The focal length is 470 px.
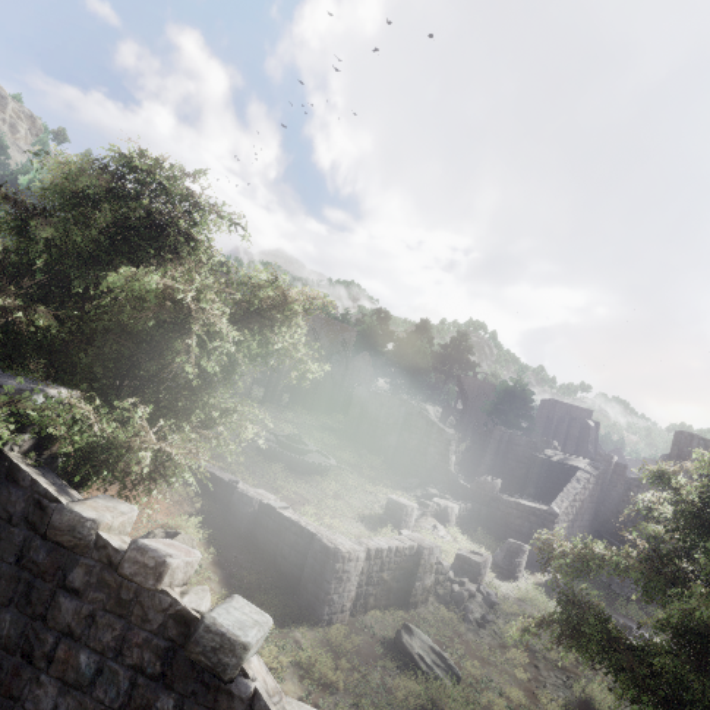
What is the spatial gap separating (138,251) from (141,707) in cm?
732

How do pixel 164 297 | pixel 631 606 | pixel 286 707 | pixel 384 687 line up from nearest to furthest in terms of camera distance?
1. pixel 286 707
2. pixel 164 297
3. pixel 384 687
4. pixel 631 606

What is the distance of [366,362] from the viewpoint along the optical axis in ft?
172

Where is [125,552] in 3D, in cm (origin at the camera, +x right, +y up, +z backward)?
(-290, -255, -620)

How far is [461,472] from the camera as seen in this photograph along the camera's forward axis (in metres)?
42.9

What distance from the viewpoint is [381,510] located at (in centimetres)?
2792

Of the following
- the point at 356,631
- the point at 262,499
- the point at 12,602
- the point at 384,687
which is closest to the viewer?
the point at 12,602

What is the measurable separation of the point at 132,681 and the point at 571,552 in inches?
350

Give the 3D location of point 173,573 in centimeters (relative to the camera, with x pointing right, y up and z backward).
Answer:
(-229, -282, -616)

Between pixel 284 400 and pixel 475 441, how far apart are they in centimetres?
2096

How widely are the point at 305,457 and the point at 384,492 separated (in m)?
5.87

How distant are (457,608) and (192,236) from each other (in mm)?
17600

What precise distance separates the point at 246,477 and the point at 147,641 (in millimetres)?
18377

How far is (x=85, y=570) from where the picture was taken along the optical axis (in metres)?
6.27

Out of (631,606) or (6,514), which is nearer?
(6,514)

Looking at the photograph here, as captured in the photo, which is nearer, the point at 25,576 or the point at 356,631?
the point at 25,576

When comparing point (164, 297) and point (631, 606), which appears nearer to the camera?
point (164, 297)

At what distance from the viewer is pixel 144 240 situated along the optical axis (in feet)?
30.1

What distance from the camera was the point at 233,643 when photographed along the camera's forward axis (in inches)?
220

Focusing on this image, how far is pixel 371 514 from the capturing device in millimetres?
26100

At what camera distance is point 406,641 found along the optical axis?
14953 mm

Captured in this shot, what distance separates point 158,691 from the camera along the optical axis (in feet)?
18.9

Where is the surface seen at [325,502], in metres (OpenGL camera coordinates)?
(-1.45, -8.01, -25.08)
